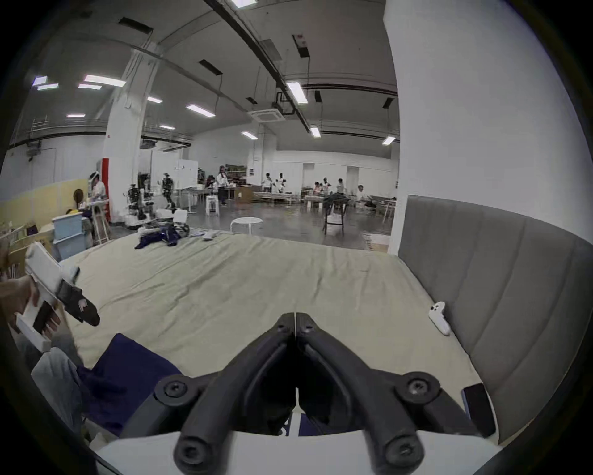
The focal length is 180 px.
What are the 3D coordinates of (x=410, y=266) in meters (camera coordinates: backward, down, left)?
(-0.779, 0.146, -0.587)

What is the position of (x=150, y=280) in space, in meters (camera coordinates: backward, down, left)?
(-0.516, 0.165, 0.565)

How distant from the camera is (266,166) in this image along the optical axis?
780.2 centimetres

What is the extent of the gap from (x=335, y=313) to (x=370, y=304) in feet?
0.451

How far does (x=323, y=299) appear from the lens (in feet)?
1.806

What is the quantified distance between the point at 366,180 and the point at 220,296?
7907 millimetres

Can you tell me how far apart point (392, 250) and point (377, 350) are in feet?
3.834

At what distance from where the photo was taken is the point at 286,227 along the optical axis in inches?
144.36

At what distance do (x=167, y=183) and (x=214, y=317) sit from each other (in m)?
4.452

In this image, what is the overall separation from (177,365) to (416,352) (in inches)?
22.34

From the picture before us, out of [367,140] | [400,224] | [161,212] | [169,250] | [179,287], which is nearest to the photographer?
[179,287]

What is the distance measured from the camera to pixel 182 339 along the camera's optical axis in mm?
324

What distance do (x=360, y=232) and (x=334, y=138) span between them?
5665 millimetres

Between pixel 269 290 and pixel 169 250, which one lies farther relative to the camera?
pixel 169 250

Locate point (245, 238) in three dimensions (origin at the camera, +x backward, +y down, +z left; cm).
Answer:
(-112.2, 0.1, 33.8)

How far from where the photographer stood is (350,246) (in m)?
2.720

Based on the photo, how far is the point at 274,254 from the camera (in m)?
0.899

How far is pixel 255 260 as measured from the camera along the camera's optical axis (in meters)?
0.804

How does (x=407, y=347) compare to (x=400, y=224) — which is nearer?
(x=407, y=347)

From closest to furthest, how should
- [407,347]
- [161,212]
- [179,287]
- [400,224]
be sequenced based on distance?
1. [407,347]
2. [179,287]
3. [400,224]
4. [161,212]

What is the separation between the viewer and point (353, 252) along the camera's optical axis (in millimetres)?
1015

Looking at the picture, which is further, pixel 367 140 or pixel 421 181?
pixel 367 140

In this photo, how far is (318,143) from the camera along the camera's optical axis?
24.021 ft
